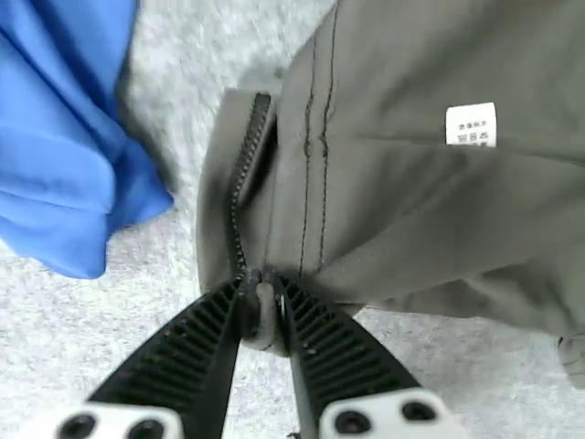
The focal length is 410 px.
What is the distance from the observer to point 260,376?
264 mm

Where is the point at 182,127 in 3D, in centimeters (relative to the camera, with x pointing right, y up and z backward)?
(-4.3, 3.9, -18.4)

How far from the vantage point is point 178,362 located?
9.2cm

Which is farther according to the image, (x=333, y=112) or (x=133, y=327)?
(x=133, y=327)

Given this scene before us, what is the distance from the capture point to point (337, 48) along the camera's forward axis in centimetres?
14.9

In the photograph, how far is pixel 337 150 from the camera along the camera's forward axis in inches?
6.31

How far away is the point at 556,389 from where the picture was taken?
0.259m

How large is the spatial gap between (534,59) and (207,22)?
12.3 centimetres

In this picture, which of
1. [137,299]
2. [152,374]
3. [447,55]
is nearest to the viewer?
[152,374]

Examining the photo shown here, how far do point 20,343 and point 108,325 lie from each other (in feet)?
0.187

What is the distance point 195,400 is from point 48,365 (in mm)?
222

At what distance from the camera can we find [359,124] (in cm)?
15.8

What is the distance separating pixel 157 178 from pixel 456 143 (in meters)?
0.127

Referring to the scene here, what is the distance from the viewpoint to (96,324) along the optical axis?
240mm

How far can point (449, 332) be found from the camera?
235mm

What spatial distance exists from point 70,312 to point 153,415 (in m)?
0.190

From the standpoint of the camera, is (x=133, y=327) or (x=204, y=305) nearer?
(x=204, y=305)

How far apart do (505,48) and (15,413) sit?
0.350m

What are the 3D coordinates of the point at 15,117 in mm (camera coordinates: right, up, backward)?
(-93, 34, -146)

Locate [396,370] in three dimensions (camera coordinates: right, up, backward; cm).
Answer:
(2.5, -3.3, -8.9)

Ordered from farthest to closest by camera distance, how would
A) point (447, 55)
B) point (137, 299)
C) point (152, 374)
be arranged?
point (137, 299) > point (447, 55) > point (152, 374)

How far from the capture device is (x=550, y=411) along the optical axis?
0.270m

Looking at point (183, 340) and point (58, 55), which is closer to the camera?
point (183, 340)
